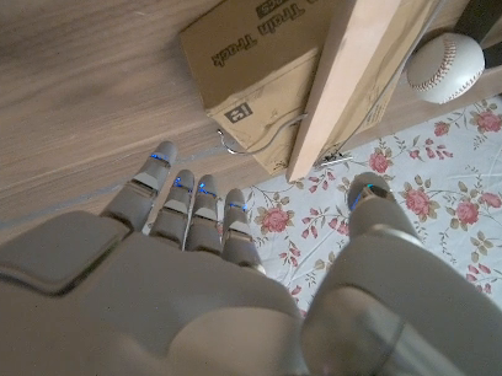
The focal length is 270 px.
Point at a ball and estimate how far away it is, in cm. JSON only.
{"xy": [446, 66], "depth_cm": 30.6}
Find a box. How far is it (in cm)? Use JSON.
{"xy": [251, 44], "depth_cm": 17.8}
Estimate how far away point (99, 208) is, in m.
0.439
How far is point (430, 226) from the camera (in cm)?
62.8
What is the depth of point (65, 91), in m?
0.210
